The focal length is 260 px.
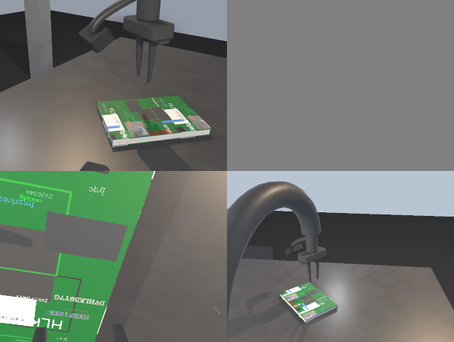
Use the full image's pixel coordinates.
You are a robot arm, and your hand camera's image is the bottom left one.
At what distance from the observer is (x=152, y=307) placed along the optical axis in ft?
0.759

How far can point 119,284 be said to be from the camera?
0.213 m

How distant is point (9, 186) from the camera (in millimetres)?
144

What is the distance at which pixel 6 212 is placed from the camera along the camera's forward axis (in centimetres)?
15.2

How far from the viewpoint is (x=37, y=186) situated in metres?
0.146

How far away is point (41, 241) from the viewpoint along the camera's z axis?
166 mm

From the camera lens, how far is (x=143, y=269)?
206 mm

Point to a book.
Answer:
(24, 210)
